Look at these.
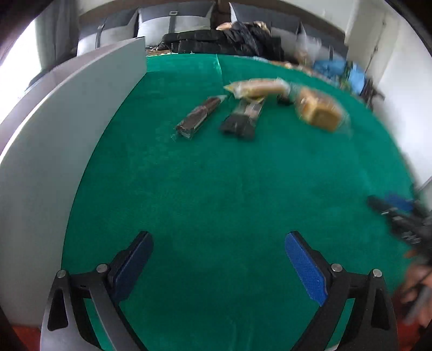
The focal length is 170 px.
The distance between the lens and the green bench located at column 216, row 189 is 0.155 m.
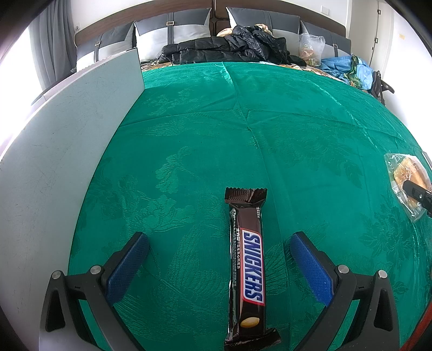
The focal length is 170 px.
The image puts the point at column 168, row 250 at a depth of 0.106 m.
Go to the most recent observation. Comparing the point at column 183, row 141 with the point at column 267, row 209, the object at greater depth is the point at column 183, row 141.
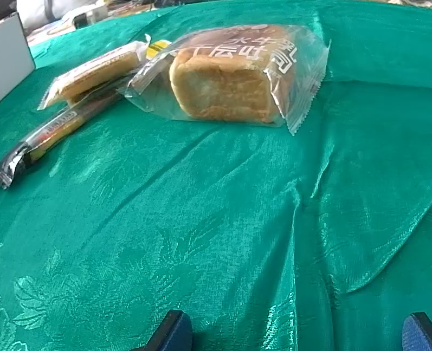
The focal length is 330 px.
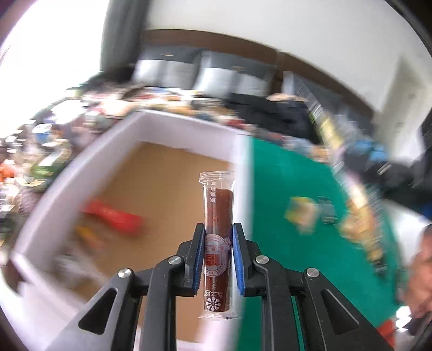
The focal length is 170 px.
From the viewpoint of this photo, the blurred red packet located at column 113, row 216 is 0.270 m away.
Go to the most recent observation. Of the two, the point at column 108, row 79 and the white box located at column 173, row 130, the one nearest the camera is the white box located at column 173, row 130.
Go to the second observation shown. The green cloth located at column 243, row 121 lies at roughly 0.194 m from the camera.
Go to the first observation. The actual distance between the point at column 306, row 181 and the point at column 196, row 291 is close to 0.159 m.
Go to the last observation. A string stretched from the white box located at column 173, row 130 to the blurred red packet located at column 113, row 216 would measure 0.285 m.
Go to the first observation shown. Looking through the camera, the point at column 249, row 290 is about 0.109 m away.
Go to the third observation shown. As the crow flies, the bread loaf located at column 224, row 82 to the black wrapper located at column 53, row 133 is 0.139 m.
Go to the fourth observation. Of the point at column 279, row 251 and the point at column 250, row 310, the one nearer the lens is the point at column 250, row 310.
